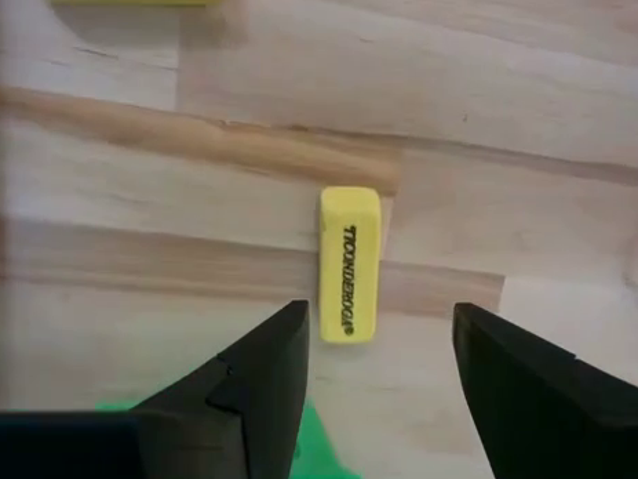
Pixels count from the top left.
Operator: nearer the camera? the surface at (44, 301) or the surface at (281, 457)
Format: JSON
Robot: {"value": "surface at (281, 457)"}
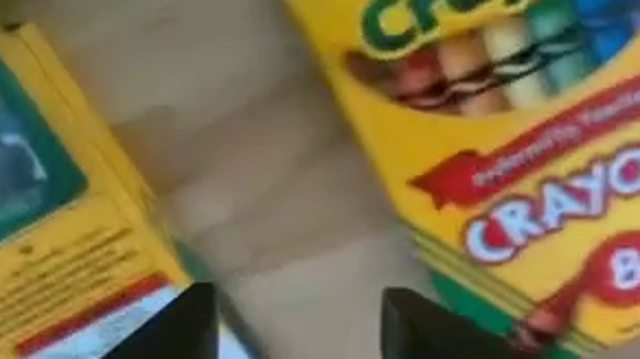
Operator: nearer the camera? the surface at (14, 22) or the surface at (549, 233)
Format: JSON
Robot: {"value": "surface at (14, 22)"}
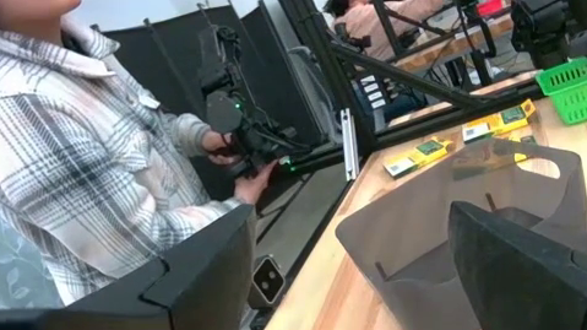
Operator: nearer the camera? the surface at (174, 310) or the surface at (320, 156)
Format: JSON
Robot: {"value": "surface at (174, 310)"}
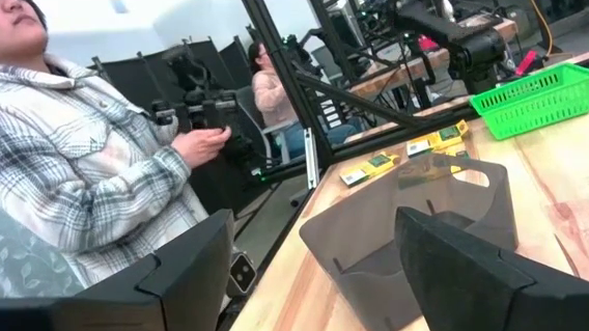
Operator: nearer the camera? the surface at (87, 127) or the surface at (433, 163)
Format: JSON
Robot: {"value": "surface at (433, 163)"}
